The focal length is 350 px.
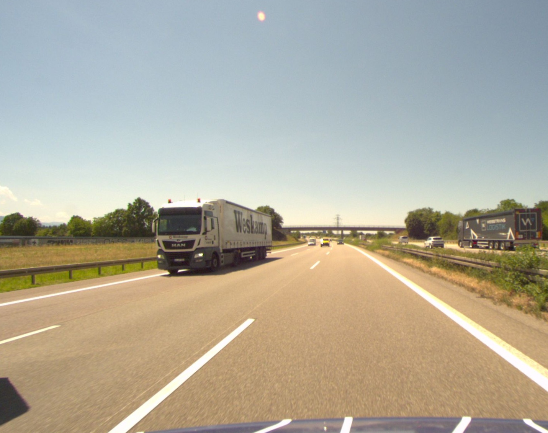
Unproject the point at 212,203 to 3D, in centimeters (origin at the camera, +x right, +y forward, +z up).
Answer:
(-311, 2048, 66)

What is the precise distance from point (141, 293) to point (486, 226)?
35.2 metres

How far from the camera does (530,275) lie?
23.1ft

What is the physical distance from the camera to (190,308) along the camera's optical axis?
9452 mm

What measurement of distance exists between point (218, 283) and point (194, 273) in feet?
19.4

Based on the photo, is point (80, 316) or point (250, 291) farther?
point (250, 291)

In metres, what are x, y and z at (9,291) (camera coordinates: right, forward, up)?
(-3.33, 5.35, -1.01)

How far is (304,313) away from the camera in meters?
7.70

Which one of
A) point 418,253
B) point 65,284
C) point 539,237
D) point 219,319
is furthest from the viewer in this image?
point 539,237

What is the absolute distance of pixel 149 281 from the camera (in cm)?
1732

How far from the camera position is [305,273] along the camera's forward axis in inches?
672

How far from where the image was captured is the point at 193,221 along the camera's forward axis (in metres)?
20.8

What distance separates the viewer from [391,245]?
105ft

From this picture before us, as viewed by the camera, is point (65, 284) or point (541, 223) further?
point (541, 223)

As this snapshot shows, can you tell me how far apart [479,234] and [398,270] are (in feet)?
89.5

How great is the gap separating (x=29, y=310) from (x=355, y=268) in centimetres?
1328

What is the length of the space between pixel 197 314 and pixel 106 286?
29.4 ft

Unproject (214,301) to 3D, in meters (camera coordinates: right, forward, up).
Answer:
(-1.56, 10.26, -2.40)

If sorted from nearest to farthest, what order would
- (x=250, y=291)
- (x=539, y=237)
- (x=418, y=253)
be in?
(x=250, y=291), (x=418, y=253), (x=539, y=237)

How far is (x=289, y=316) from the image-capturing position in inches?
296

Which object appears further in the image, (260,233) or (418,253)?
(260,233)

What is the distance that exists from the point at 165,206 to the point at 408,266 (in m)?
13.1

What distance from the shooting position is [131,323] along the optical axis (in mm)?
8171
